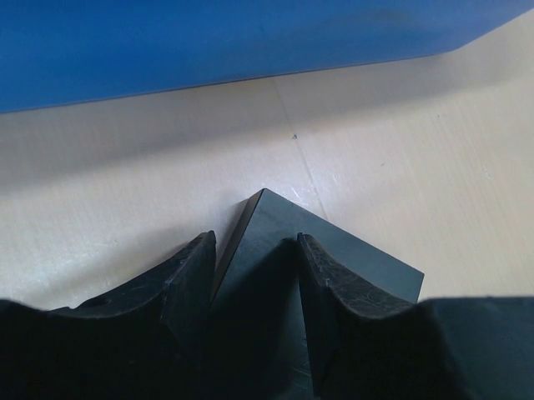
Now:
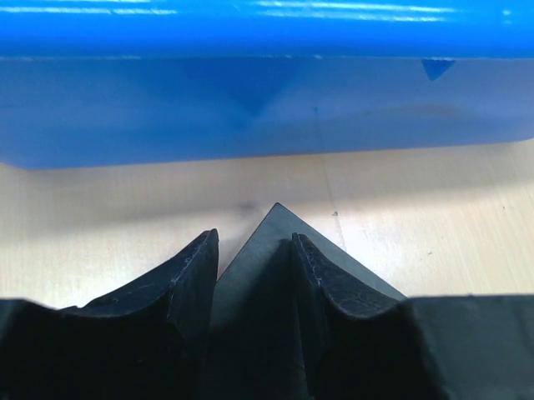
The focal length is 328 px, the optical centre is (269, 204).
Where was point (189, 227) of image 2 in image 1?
[151, 168]
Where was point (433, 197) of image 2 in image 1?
[380, 112]
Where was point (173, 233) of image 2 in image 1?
[134, 176]
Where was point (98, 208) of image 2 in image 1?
[39, 159]
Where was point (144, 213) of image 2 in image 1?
[96, 158]
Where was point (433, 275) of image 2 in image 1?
[386, 183]
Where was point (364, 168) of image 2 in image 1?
[315, 89]
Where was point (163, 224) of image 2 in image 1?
[119, 167]
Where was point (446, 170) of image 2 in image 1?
[389, 84]
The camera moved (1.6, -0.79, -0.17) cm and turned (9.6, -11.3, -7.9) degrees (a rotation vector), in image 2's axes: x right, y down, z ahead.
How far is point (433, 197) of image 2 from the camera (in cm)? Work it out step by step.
Match in image 1: (380, 112)
Lens distortion: small
Corrected for the turn = (380, 112) rotated by (-9.6, 11.3, 7.9) degrees = (463, 185)
Shift in x = 463 - 433 = 30 px
Pixels from centre = 463 - 269 = 194 px
Depth = (focal length × move right - pixels from centre × move ahead) / shift = (328 × 1.6 - 194 × (-0.17)) / 30 = (524.8 - (-32.98)) / 30 = 557.78 / 30 = 18.6 cm
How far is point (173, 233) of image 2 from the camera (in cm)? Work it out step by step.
Match in image 1: (134, 176)
Lens distortion: small
Corrected for the turn = (134, 176) rotated by (-9.6, 11.3, 7.9) degrees = (206, 218)
Shift in x = 206 - 173 = 33 px
Pixels from centre = 206 - 269 = -63 px
Depth = (focal length × move right - pixels from centre × move ahead) / shift = (328 × 1.6 - (-63) × (-0.17)) / 33 = (524.8 - 10.71) / 33 = 514.09 / 33 = 15.6 cm
